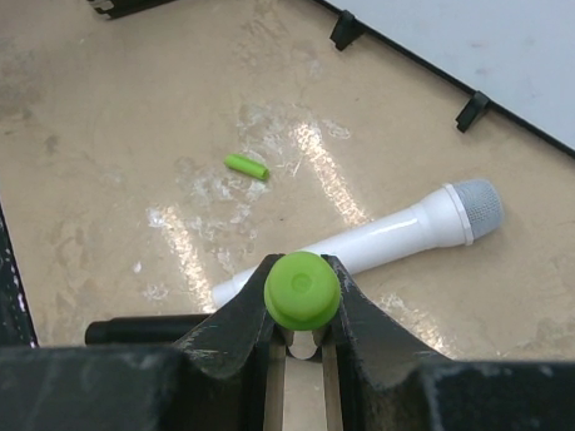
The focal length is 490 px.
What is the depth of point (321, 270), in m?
0.093
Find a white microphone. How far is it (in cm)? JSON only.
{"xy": [462, 212], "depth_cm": 35.5}
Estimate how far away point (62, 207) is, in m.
0.481
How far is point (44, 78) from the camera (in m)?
0.553
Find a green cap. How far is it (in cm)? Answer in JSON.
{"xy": [303, 290], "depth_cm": 9.1}
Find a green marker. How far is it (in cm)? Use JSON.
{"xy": [247, 167], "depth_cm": 44.7}
